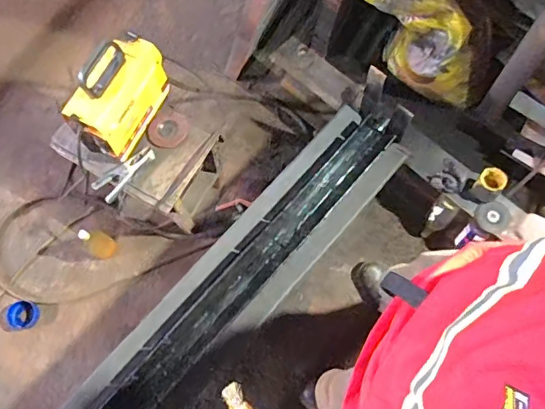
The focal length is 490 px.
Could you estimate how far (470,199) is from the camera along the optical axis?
1.28 metres

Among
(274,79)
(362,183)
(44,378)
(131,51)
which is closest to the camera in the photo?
(131,51)

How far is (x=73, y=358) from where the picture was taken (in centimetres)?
144.0

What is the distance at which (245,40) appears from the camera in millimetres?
1439

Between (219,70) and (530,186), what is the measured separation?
1.07m

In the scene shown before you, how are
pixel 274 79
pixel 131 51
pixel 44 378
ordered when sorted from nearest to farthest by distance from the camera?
pixel 131 51, pixel 44 378, pixel 274 79

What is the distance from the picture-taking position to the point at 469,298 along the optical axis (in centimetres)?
44.8

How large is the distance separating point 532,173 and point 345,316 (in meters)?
0.69

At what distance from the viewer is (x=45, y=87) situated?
1.66 m

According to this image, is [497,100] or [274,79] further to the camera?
[274,79]

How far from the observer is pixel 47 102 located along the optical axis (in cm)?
165.0

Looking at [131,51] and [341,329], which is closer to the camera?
[131,51]

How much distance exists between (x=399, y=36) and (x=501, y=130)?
0.44m

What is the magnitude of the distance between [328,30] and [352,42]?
0.345ft

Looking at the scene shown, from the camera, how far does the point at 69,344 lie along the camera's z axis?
144.2cm

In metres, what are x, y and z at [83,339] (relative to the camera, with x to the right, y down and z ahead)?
(-0.562, 0.399, 1.458)

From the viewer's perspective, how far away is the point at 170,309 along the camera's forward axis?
47.00 inches

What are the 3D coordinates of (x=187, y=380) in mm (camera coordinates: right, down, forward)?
(-234, 485, 1353)

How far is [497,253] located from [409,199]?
1.02 meters

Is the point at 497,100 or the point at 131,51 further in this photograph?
the point at 497,100

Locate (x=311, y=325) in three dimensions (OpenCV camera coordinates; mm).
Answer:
(113, 354, 1432)

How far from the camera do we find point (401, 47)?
4.873 ft

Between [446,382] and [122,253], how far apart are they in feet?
4.23
